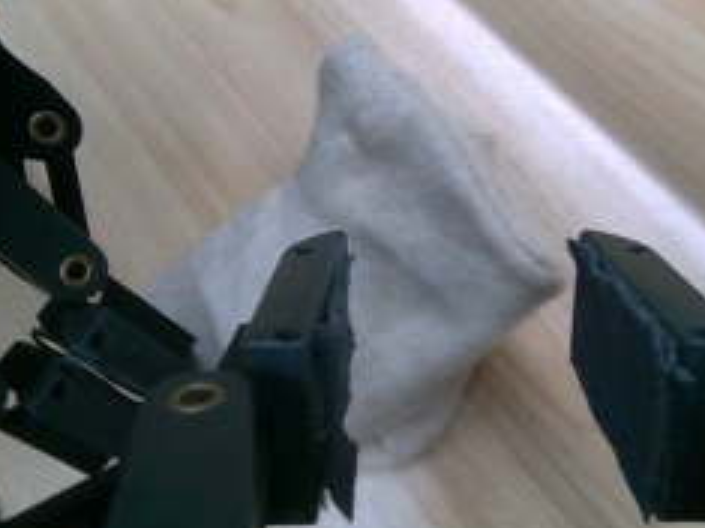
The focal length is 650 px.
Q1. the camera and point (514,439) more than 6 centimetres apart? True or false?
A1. true

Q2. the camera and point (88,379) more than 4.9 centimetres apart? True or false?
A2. true

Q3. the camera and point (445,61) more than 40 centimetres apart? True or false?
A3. false

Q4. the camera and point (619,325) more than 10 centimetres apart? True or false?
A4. false

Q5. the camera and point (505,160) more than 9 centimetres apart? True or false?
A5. true

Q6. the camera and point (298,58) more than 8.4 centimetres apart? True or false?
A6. true

